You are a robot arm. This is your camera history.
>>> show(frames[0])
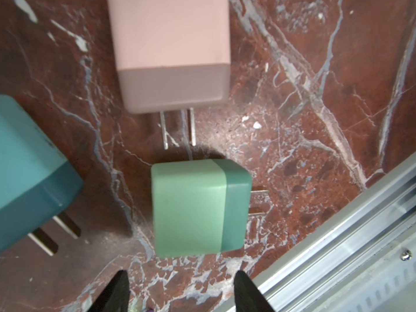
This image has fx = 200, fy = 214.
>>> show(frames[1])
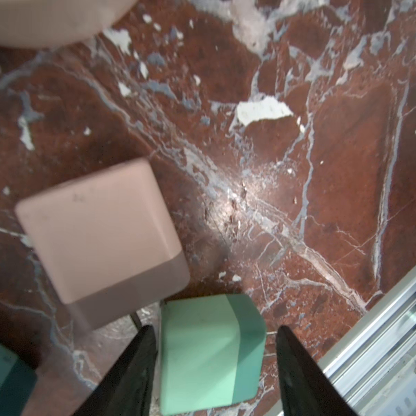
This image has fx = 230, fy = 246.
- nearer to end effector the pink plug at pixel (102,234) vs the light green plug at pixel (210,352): The light green plug.
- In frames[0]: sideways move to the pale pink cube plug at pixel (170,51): Left: 0.3 centimeters.
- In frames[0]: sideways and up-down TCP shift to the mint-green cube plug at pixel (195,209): Right: 0.6 centimeters / up: 3.4 centimeters.
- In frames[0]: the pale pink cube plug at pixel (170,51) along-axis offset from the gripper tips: 1.6 centimeters.
